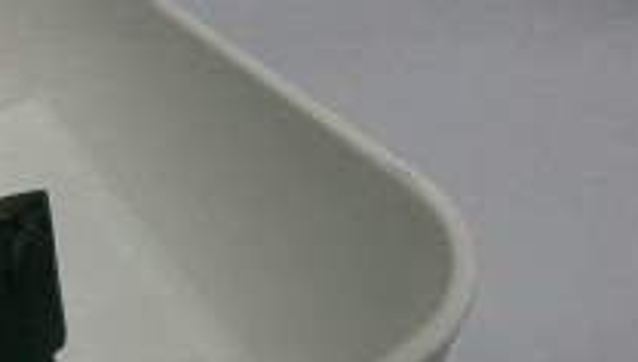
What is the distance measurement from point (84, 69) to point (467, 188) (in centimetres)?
13.9

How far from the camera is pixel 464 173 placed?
0.828ft

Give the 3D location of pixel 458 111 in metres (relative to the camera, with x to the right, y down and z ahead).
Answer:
(0.059, -0.029, 0.284)

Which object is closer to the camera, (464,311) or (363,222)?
(464,311)

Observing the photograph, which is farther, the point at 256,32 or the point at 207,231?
the point at 256,32

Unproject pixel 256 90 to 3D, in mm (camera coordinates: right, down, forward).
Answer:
(-11, -16, 122)

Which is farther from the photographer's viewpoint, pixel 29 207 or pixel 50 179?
pixel 50 179

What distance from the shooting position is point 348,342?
12.9cm

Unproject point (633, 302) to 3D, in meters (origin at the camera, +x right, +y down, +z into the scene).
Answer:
(0.097, 0.037, 0.202)

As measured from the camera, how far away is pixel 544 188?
0.801 feet

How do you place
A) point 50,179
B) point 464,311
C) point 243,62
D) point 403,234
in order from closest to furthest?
point 464,311
point 403,234
point 243,62
point 50,179

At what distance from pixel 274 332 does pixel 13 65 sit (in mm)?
198

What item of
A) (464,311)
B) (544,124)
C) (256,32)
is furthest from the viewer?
(256,32)

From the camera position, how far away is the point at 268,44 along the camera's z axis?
0.33 meters

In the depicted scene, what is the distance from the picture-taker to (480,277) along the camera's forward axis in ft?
0.69

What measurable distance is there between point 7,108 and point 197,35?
0.19m

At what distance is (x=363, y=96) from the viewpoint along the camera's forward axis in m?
0.29

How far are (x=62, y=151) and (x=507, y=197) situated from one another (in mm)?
170

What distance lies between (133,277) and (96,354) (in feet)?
0.10

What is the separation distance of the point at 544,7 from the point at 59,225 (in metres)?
0.27

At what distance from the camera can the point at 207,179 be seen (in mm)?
160

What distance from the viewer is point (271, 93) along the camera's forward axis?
118 mm

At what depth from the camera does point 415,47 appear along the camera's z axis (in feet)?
1.07
